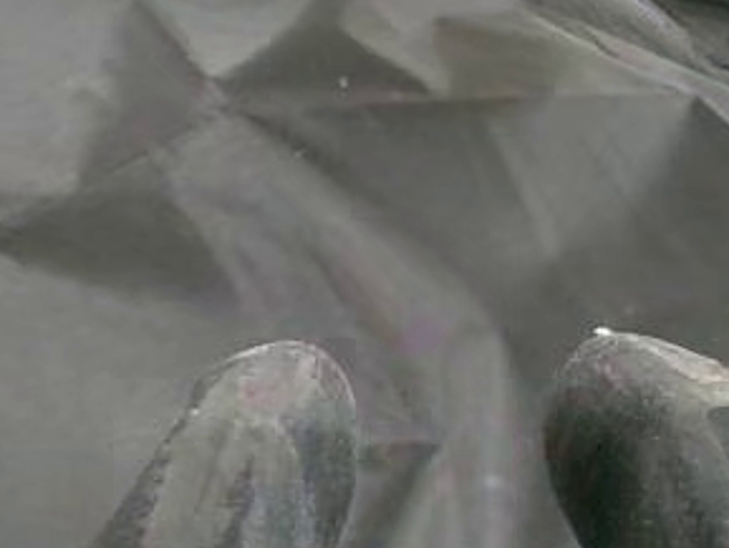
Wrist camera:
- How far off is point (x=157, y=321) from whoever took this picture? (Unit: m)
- 0.237 metres
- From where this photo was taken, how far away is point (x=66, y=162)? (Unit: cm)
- 27.8 centimetres
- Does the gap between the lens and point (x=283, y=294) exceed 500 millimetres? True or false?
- false
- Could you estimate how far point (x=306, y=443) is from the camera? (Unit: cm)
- 8.3 centimetres
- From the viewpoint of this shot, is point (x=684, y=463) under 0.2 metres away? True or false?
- true
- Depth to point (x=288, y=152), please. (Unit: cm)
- 31.0 centimetres
